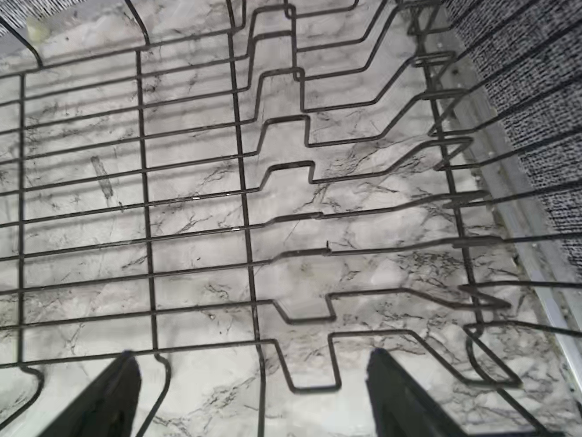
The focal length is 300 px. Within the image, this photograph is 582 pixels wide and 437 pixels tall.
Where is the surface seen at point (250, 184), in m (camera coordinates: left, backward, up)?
(0.035, -0.241, 0.027)

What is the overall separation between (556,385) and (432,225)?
12.7 centimetres

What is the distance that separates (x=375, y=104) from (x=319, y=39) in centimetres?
7.2

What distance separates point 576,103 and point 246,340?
28.6 cm

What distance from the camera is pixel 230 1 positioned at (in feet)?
0.830

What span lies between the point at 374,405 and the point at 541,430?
21.1 centimetres

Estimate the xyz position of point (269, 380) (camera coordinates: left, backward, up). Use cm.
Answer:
(1.8, -23.0, -11.5)

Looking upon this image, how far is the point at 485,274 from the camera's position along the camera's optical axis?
241 mm

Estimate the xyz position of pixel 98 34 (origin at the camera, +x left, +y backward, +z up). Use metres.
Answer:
(0.183, -0.249, 0.163)

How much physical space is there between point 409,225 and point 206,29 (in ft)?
0.769

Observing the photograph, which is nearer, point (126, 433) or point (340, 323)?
point (126, 433)

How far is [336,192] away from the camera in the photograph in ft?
0.795

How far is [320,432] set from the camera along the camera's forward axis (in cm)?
22.8

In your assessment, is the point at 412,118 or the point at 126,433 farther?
the point at 412,118

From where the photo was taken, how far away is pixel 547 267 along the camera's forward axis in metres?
0.251

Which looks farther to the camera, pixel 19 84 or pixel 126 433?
pixel 19 84

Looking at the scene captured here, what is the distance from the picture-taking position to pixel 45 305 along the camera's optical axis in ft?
0.749

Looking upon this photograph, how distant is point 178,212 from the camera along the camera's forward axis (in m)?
0.238

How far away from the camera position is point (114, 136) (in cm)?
24.1

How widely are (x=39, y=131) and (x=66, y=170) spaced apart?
47 millimetres

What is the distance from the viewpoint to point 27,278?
0.230 meters
